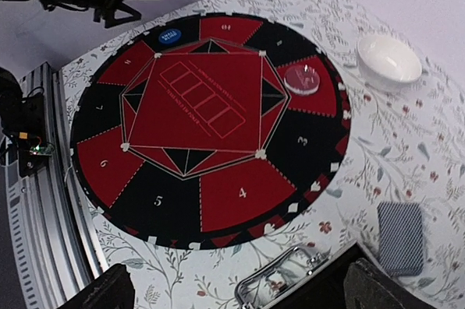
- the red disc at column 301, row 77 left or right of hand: right
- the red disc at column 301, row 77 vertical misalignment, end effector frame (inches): 0.3 up
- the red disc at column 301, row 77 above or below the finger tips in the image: above
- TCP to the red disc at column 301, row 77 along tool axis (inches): 14.4
